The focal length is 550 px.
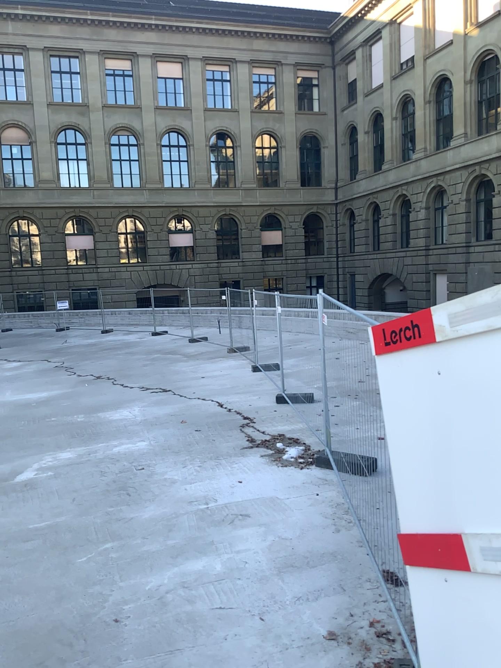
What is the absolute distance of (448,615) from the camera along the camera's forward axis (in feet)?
7.74

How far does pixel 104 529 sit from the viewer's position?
16.0 ft

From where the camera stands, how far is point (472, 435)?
217 cm

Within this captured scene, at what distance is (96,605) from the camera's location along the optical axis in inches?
153

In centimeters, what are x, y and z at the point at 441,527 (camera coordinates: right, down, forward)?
(82, 86, 237)

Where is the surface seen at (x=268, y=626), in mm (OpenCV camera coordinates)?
(127, 1965, 3621)

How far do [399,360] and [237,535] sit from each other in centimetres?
282

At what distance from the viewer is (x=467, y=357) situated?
218cm

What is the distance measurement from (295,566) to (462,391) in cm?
265

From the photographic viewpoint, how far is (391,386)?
8.79ft

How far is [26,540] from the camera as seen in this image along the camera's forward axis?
15.5 feet

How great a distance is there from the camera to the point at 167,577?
4180 millimetres

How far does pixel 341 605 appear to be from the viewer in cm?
380

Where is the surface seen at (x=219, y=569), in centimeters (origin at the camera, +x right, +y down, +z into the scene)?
(-23, 187, 426)
